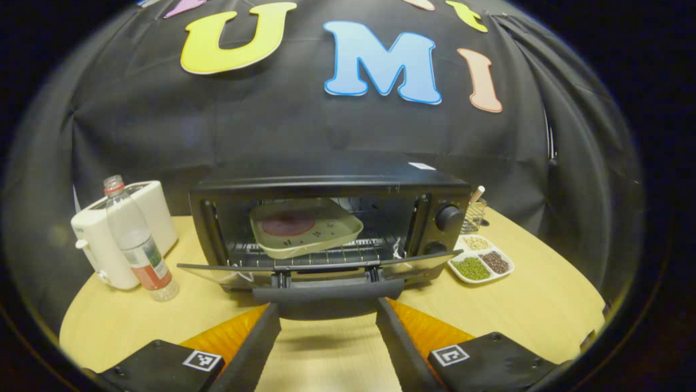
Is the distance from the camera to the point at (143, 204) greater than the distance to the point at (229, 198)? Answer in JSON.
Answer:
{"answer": true}
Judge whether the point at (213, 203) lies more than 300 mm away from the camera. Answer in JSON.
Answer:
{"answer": false}
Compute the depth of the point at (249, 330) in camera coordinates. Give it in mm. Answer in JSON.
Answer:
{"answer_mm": 90}
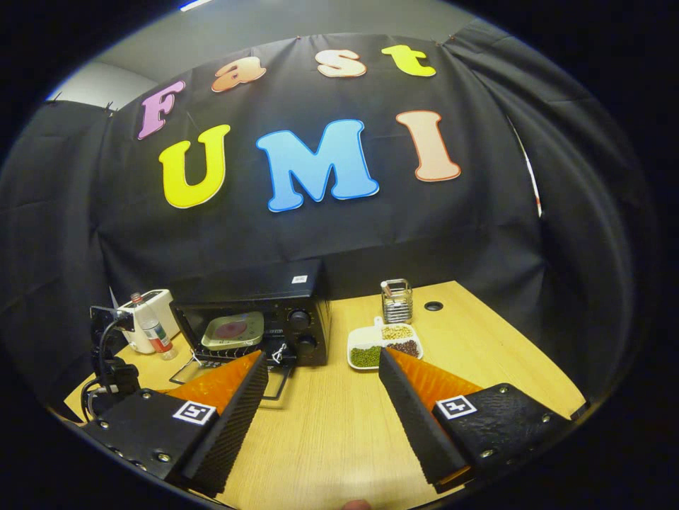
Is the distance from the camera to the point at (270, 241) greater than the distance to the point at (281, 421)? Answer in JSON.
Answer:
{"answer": true}
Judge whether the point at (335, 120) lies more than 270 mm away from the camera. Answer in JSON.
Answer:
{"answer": true}
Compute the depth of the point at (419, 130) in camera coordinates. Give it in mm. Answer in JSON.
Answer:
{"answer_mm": 594}
